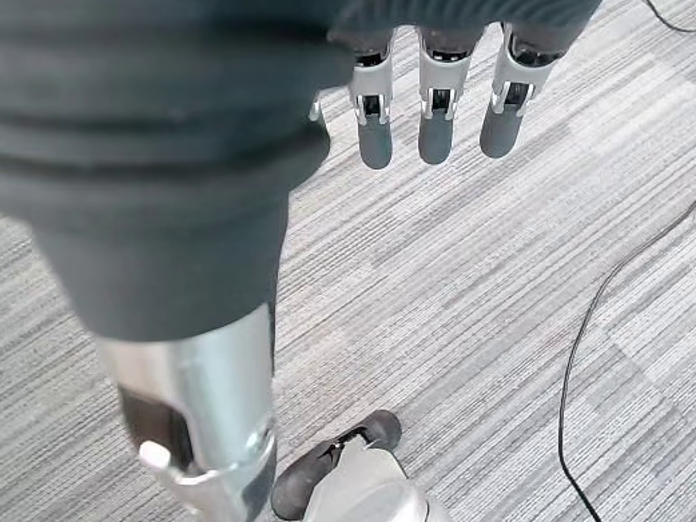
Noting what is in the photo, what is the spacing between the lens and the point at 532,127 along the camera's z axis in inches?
27.63

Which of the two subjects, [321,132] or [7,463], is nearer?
[321,132]

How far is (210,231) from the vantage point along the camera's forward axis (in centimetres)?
6.3

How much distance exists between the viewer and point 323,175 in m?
0.68

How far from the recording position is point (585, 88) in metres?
0.73

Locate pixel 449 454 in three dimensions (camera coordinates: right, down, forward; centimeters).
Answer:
(13.1, 25.1, 53.7)

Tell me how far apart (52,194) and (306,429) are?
547 mm

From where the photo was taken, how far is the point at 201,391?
7.5 centimetres

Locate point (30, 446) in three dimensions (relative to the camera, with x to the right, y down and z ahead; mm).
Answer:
(-407, 238, 539)

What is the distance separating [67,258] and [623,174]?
78.3cm

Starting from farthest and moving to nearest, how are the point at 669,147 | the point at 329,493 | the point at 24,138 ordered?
1. the point at 669,147
2. the point at 329,493
3. the point at 24,138

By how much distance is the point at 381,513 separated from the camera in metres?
0.27

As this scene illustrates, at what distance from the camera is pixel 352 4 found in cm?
6.2

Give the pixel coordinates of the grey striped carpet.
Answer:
[548,279]

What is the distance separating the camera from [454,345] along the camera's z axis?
1.912 ft

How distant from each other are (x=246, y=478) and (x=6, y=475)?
646 millimetres

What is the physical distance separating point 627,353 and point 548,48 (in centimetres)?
59.5

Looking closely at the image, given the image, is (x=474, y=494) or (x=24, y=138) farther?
(x=474, y=494)
